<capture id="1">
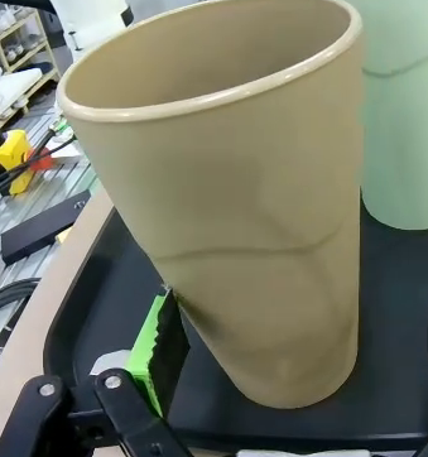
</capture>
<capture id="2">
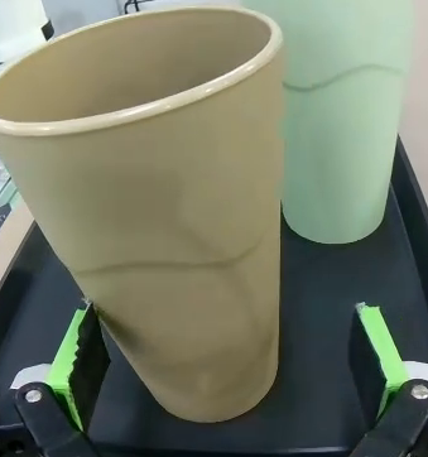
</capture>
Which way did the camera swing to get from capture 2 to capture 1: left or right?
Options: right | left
left
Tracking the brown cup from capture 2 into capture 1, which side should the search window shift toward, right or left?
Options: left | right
right
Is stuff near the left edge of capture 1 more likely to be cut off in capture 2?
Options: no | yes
yes
